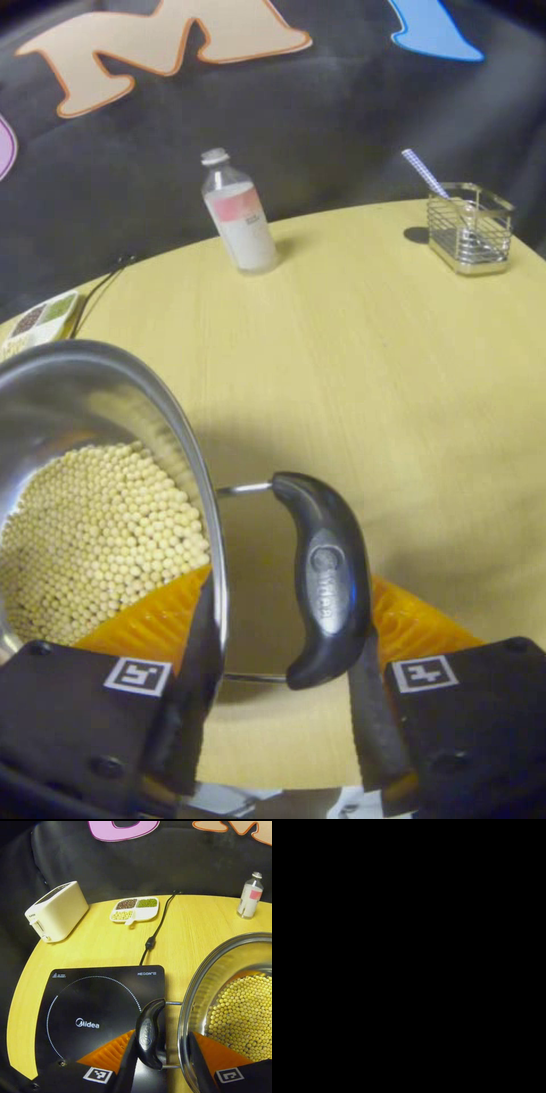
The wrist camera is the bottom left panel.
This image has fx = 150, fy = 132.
Which one is more distant from the lens: the yellow wooden counter @ (188, 930) or the black induction cooktop @ (90, 1010)?

The yellow wooden counter.

Quick one: depth of the point at (196, 902) in mm?

Approx. 488 millimetres.

camera to the point at (239, 984) distance pls
In mm, please.

Approx. 180 millimetres.

The point at (103, 891) is how far from the camera in mm?

Approx. 566 millimetres.

Would you say the point at (227, 1055) lies more than 200 millimetres from where the camera is? Return a boolean.

False

farther from camera: the point at (215, 859) or the point at (151, 989)?

The point at (215, 859).

Camera-to-point at (99, 939) range in mm?

Approx. 437 millimetres.

